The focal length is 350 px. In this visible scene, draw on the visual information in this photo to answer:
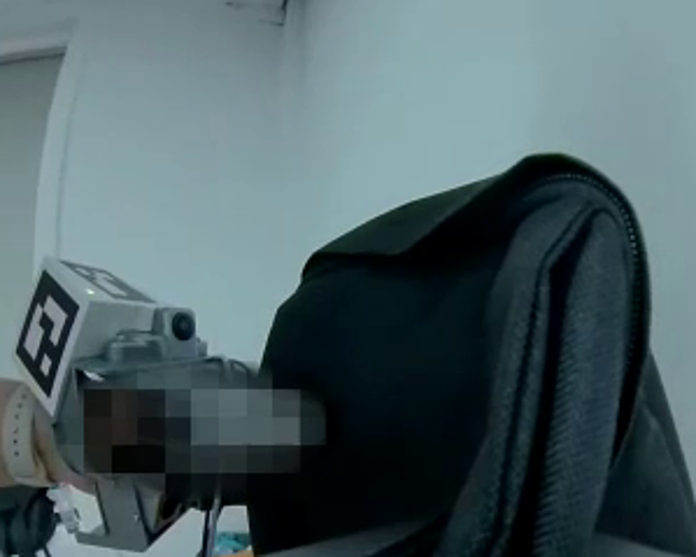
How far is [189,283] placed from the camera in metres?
1.348

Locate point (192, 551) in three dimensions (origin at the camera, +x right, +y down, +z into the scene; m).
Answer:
(-0.685, 0.990, 1.170)

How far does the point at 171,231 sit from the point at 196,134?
38.9cm

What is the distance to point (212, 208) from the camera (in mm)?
1403

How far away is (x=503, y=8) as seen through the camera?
0.436 m

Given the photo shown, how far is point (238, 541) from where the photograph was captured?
3.914ft

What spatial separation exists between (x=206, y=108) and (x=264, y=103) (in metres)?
0.233

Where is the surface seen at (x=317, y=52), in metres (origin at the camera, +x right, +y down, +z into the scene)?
(-0.151, -0.805, 1.238)

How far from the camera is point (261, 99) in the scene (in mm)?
1500

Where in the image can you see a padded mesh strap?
(538, 432)

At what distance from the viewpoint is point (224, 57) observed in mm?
1469

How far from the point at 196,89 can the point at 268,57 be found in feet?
1.112

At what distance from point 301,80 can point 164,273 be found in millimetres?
865

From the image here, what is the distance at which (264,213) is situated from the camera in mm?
1455

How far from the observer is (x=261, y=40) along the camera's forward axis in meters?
1.524
